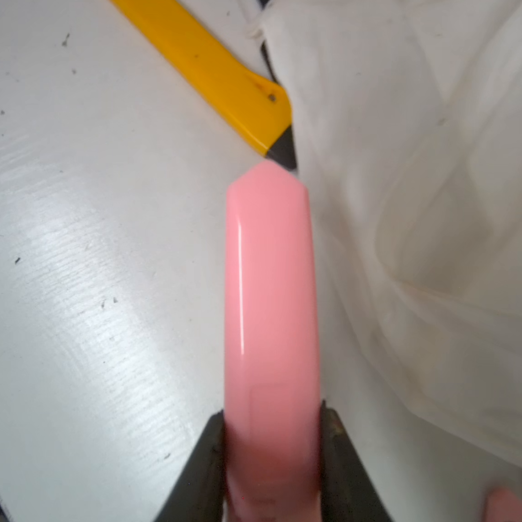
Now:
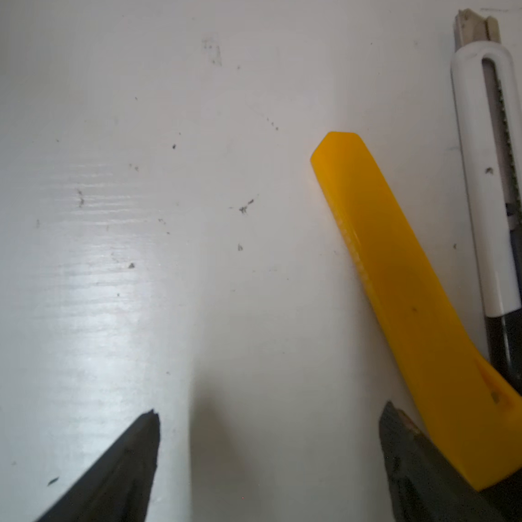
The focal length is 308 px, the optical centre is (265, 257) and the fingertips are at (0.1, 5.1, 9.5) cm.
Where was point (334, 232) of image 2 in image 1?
[131, 27]
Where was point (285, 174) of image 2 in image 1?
[85, 7]
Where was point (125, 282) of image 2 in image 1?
[2, 124]
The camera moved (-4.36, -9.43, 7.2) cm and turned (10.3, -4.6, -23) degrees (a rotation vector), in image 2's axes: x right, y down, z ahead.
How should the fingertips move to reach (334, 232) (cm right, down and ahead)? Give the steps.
Same point in image 1: (131, 27)
Lens distortion: small, but non-square pixels can throw off triangulation
Estimated depth ≈ 13.2 cm
Right of the camera = (x − centre x) × depth / focal length = (334 − 265) × 13.2 / 308 = 3.0 cm
Down from the camera = (y − centre y) × depth / focal length = (232 − 257) × 13.2 / 308 = -1.1 cm
Offset = (right, down, depth) − fingertips = (3.0, -1.1, 13.2) − (0.1, 5.1, 9.5) = (2.9, -6.2, 3.7) cm
Would the fingertips close on that exact spot? no
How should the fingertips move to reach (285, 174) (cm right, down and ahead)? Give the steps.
Same point in image 1: (85, 7)
Lens distortion: small, but non-square pixels can throw off triangulation
Estimated depth ≈ 13.4 cm
Right of the camera ≈ 0.9 cm
Down from the camera ≈ -3.3 cm
Offset = (right, down, depth) − fingertips = (0.9, -3.3, 13.4) − (0.1, 5.1, 9.5) = (0.8, -8.4, 3.9) cm
Would the fingertips close on that exact spot? no
